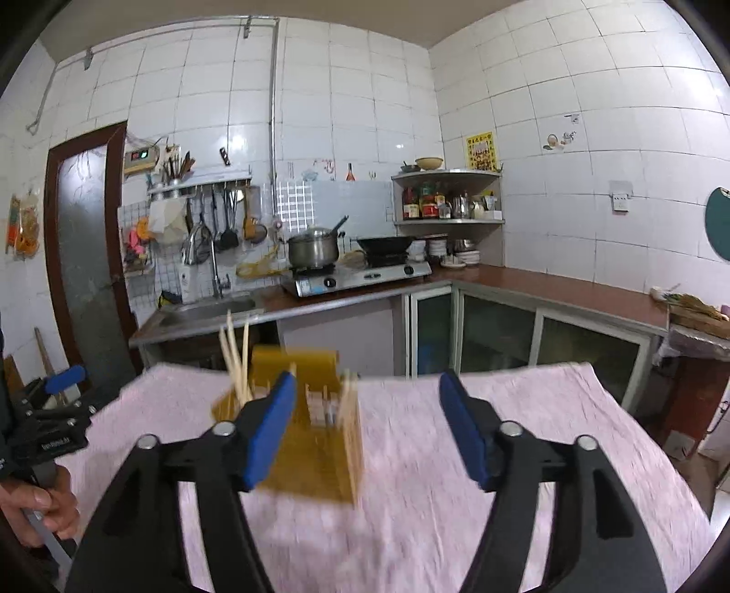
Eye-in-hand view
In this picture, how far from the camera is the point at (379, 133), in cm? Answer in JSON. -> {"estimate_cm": 169.9}
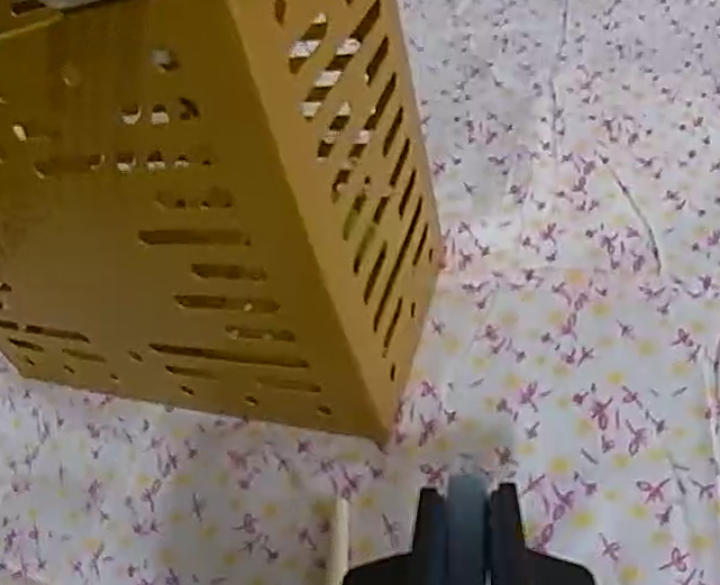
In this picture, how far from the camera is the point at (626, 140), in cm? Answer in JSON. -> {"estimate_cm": 24.3}
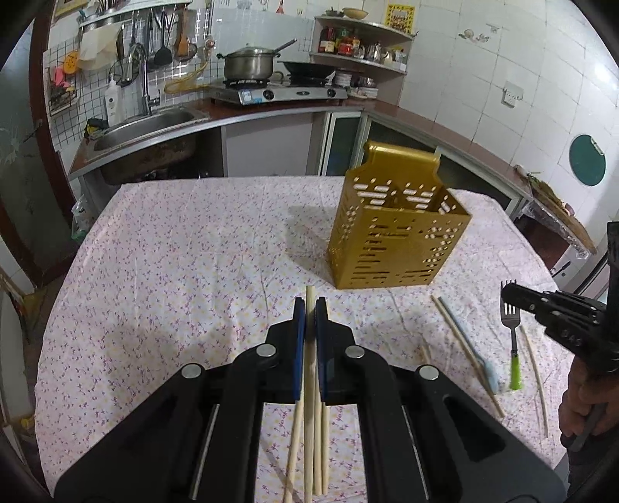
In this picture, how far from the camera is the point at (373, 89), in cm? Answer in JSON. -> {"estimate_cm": 155.7}
